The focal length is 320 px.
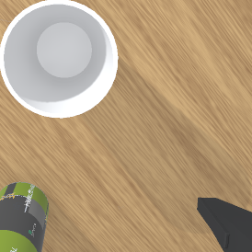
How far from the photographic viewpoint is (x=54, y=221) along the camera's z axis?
321mm

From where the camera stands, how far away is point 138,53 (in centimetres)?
27.7

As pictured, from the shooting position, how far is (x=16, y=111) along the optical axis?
279 mm

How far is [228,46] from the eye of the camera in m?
0.29

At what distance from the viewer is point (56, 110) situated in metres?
0.21

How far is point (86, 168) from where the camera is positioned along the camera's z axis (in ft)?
1.01

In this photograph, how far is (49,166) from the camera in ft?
0.99

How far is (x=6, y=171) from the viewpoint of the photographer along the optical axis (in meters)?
0.30

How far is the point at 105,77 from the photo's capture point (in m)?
0.21
